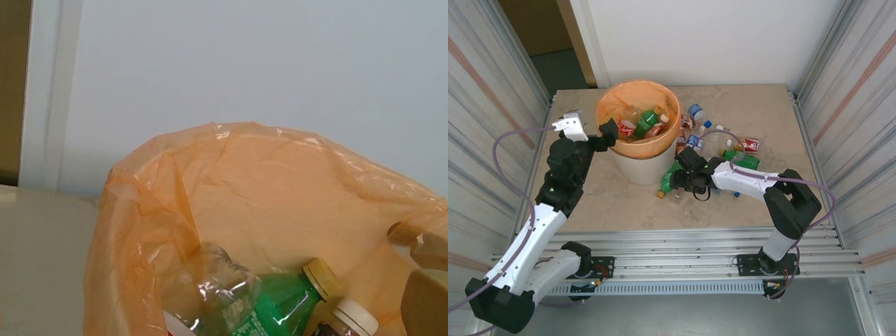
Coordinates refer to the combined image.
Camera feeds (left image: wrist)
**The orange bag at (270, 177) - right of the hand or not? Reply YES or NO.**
YES.

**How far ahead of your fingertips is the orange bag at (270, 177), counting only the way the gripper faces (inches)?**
8

